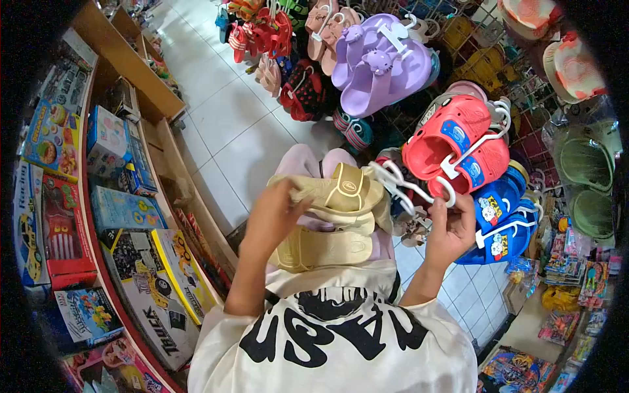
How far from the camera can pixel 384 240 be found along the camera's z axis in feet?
1.475

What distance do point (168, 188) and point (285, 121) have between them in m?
0.696

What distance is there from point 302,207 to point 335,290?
0.499ft

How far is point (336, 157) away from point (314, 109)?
0.382m

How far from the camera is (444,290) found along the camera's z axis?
0.967 m

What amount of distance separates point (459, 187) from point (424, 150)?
0.093 m

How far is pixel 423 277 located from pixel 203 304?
458 mm

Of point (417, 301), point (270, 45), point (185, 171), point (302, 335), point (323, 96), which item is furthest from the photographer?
point (185, 171)

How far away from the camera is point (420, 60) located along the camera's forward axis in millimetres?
266

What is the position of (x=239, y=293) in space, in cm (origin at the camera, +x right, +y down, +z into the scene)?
(-12.6, 14.2, 27.7)

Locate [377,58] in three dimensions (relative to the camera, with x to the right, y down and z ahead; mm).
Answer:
(98, -248, 270)

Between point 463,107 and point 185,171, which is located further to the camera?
point 185,171

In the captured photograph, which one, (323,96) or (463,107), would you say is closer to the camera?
(463,107)

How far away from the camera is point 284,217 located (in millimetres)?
287

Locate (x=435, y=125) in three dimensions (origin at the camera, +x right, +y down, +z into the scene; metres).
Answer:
(0.184, -0.124, 0.266)

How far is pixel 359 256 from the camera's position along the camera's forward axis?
401mm

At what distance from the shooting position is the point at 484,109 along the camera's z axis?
211 millimetres

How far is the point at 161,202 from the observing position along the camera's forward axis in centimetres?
45.6

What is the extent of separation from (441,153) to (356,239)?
244 millimetres

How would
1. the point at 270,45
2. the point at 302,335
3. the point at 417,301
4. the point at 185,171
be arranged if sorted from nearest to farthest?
the point at 302,335 < the point at 417,301 < the point at 270,45 < the point at 185,171

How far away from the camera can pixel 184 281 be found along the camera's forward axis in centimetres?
35.2

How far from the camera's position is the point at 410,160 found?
1.032 ft
